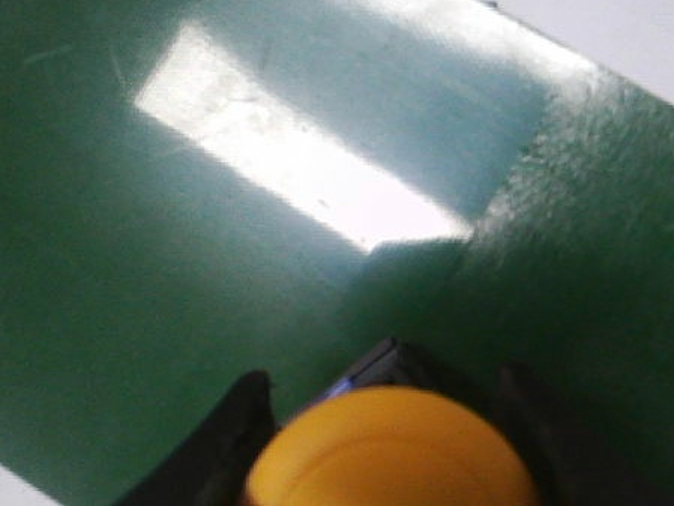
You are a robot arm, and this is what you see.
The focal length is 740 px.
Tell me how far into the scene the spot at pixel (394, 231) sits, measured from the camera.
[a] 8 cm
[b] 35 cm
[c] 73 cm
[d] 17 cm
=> d
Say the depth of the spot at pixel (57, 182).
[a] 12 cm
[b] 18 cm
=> b
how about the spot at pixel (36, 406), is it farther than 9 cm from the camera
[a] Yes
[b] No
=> a
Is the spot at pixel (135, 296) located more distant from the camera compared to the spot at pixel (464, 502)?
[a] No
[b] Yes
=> b
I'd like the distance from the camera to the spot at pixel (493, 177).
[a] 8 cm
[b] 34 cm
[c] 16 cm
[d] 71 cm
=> c
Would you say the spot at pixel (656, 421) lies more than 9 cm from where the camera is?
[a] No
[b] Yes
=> b
